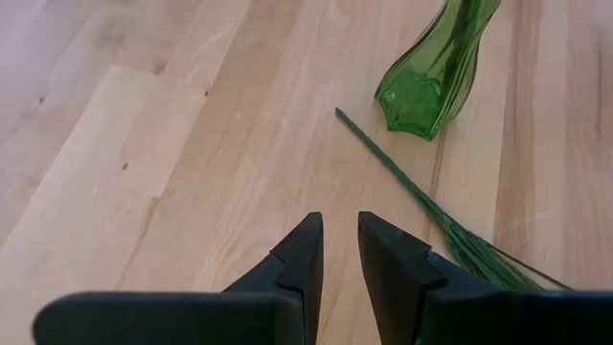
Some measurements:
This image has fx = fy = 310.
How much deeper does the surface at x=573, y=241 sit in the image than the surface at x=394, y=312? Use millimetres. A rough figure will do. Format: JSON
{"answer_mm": 143}
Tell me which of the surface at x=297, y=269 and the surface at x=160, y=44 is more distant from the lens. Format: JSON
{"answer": "surface at x=160, y=44"}
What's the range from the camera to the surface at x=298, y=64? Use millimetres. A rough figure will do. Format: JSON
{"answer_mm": 266}
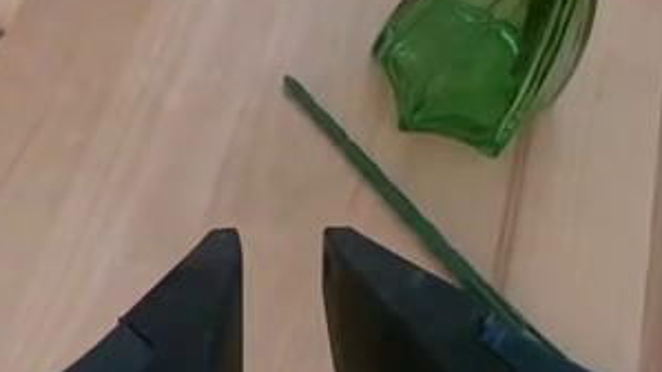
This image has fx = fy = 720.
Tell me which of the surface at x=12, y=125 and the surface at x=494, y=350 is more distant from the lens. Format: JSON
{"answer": "surface at x=12, y=125"}
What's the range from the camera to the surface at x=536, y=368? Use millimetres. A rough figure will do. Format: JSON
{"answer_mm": 69}
